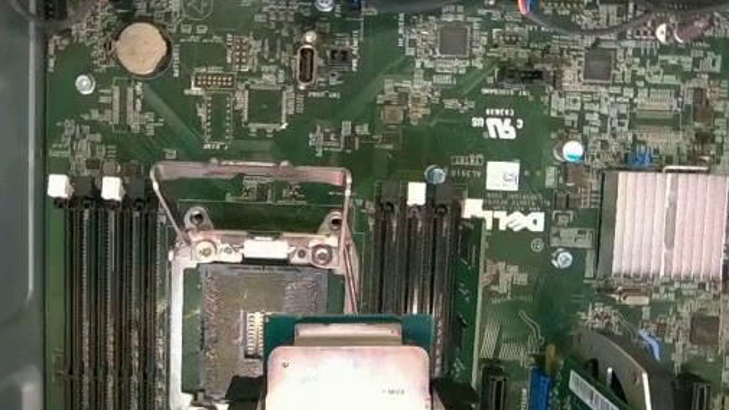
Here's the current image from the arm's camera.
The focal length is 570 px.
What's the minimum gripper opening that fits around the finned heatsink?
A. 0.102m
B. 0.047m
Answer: B
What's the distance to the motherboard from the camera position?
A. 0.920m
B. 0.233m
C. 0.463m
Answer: B
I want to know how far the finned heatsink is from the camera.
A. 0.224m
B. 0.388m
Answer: A
